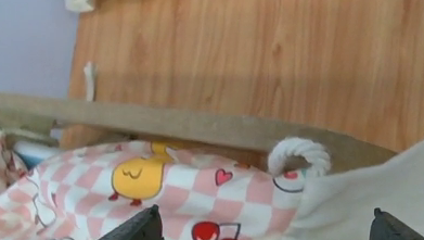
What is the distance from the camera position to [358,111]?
1.081 feet

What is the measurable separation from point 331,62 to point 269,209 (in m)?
0.192

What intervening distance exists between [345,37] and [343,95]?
4.4cm

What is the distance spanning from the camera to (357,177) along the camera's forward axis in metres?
0.183

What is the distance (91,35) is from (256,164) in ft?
1.440

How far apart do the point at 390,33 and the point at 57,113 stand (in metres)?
0.232

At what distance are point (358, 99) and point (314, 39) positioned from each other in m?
0.066

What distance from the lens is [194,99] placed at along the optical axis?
45.7 centimetres

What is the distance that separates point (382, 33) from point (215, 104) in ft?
0.545

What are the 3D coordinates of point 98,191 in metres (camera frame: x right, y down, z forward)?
(-0.061, 0.039, 0.261)

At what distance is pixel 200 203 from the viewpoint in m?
0.219

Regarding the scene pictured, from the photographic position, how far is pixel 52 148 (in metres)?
0.434

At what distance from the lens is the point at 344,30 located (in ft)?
1.153

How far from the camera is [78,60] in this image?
62.9 cm

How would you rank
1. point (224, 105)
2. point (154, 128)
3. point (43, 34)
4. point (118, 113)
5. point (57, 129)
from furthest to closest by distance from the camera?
point (43, 34) → point (57, 129) → point (224, 105) → point (118, 113) → point (154, 128)

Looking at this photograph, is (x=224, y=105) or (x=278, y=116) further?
(x=224, y=105)

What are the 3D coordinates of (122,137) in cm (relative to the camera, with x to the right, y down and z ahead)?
(-5.8, 1.2, 32.1)

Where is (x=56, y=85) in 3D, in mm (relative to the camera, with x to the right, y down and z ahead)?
(-196, -42, 630)

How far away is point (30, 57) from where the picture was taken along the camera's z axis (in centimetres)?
60.9

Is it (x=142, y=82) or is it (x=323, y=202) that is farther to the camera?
(x=142, y=82)

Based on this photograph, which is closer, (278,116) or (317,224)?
(317,224)

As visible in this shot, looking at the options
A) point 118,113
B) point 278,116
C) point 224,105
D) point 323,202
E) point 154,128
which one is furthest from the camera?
point 224,105

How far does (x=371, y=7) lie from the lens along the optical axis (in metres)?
0.339
